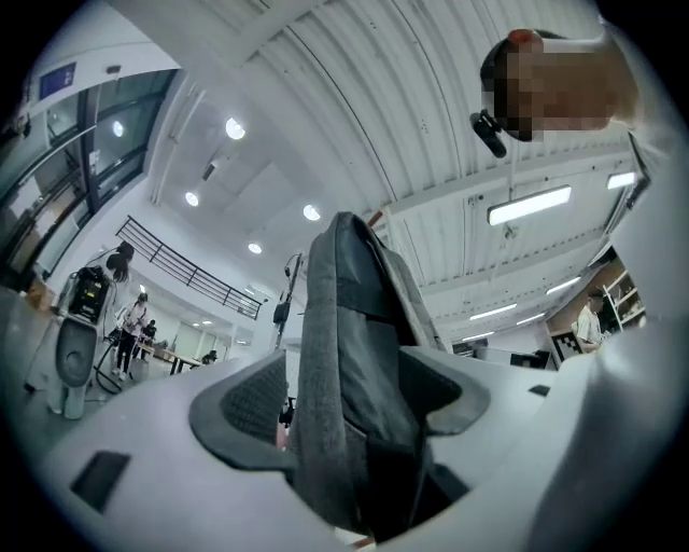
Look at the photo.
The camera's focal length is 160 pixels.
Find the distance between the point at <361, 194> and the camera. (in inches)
About 62in.
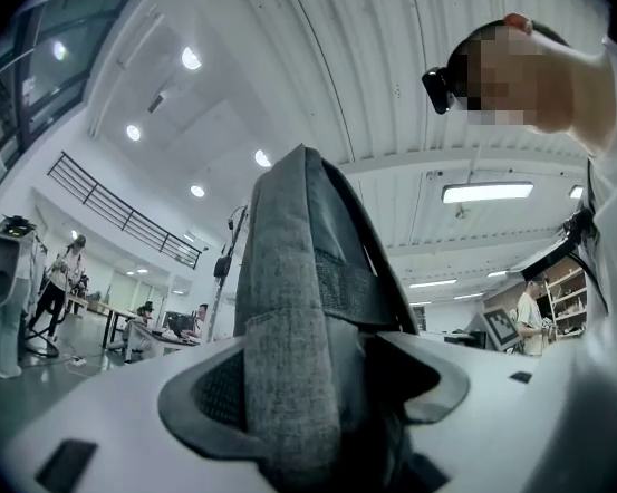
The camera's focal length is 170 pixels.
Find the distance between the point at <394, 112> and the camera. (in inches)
About 43in.
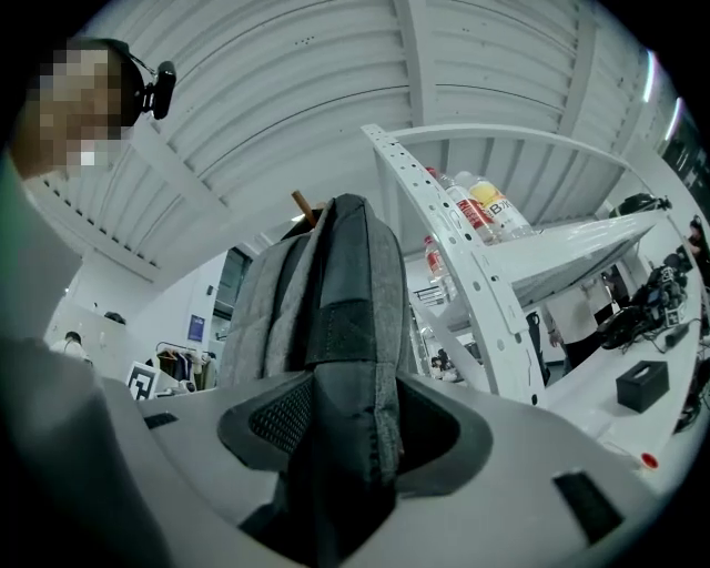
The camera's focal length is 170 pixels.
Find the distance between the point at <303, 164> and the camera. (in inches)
About 46in.
